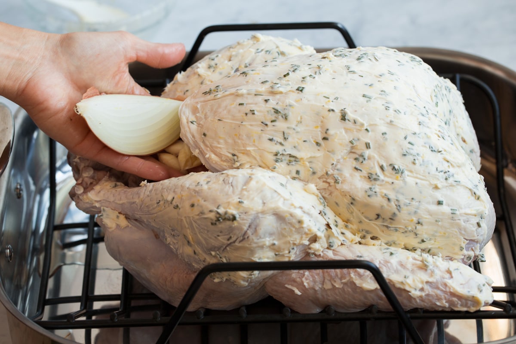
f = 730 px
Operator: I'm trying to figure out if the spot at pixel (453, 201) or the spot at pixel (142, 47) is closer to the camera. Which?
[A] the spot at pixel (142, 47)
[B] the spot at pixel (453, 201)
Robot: [B] the spot at pixel (453, 201)
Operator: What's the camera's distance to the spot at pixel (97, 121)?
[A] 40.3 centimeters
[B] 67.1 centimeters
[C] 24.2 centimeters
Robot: [B] 67.1 centimeters
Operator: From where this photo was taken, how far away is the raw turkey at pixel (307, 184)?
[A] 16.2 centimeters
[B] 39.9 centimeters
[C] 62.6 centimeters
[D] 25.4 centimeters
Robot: [C] 62.6 centimeters
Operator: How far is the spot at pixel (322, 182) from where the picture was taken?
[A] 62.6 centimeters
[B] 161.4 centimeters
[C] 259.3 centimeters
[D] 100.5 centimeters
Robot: [A] 62.6 centimeters
